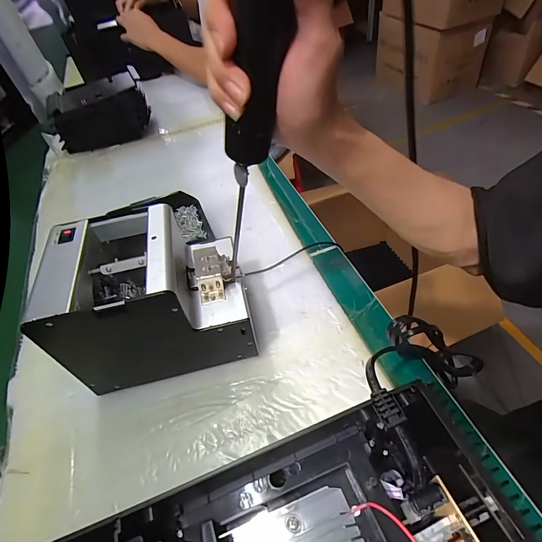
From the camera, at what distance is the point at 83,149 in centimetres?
76.6

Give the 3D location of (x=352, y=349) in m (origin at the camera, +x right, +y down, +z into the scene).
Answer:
(0.091, 0.087, 0.380)

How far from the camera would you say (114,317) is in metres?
0.287

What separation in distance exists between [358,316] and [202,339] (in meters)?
0.191

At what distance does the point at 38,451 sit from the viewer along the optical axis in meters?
0.343

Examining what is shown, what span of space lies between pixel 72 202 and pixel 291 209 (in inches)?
16.98

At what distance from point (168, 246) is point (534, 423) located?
438 mm

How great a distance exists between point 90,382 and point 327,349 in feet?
0.832

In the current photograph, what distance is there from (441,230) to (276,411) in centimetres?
23.5

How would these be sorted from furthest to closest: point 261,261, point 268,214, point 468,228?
point 268,214, point 261,261, point 468,228

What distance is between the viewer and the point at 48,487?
12.58 inches

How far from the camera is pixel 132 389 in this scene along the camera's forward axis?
0.376 metres

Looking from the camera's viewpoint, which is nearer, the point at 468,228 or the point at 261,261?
the point at 468,228

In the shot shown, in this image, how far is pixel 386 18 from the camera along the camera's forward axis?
193.7 cm

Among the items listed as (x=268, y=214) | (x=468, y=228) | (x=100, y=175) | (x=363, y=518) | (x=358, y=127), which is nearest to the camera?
(x=363, y=518)

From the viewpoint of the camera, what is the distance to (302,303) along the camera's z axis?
43.2 centimetres

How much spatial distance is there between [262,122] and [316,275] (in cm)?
26.5

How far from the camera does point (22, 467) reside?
13.09 inches

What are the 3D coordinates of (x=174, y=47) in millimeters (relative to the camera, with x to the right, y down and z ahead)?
(-256, -592, 908)

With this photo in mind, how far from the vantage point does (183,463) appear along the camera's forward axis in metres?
0.322

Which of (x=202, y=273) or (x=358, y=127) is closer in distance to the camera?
(x=358, y=127)

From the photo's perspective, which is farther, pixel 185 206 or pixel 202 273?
pixel 185 206

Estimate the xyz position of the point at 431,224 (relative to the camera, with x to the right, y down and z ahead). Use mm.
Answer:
(143, -41, 305)
